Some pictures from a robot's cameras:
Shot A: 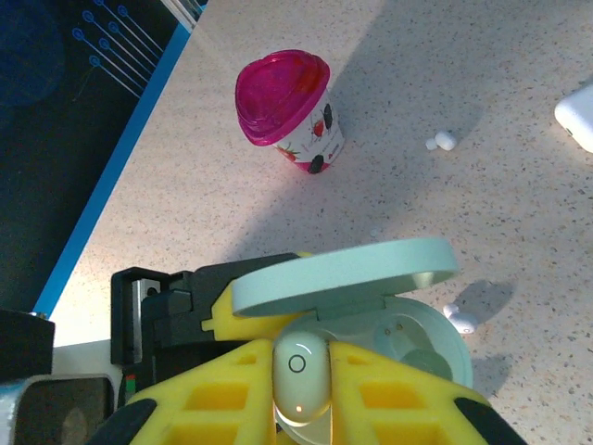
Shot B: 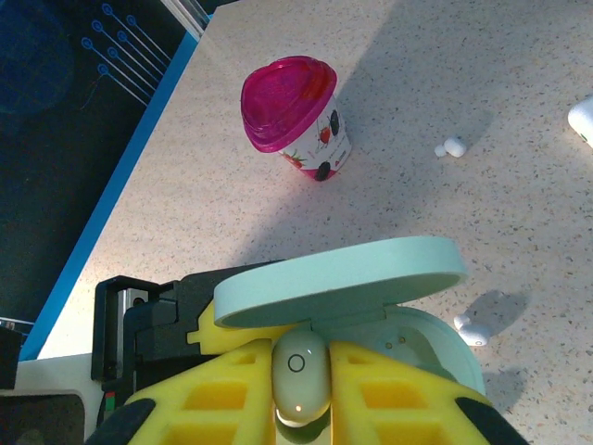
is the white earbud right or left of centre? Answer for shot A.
Right.
